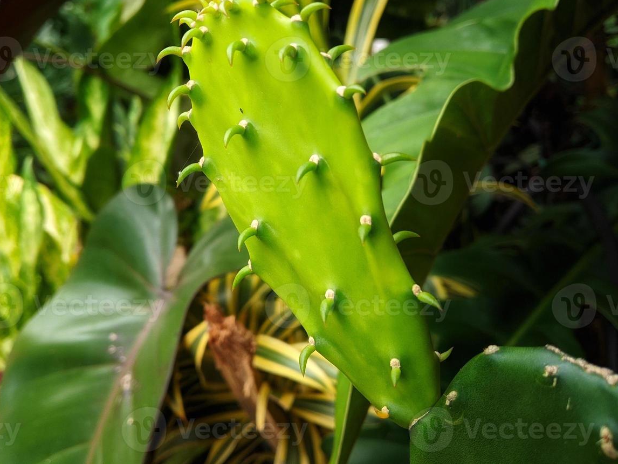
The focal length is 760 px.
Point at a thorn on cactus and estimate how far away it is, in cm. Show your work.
Location: (392, 158)
Edges: (373, 158), (414, 157)
Size in the image = sqrt((414 - 373)**2 + (158 - 157)**2) = 41 px
Actual size ~ 1.1 cm
Distance from the camera = focal length * actual size / size in the image = 760 * 1.1 / 41 = 20.4 cm
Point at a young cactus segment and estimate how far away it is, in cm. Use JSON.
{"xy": [309, 203], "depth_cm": 19.9}
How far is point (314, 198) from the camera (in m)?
0.199
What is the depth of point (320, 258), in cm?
20.0
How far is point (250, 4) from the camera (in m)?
0.206
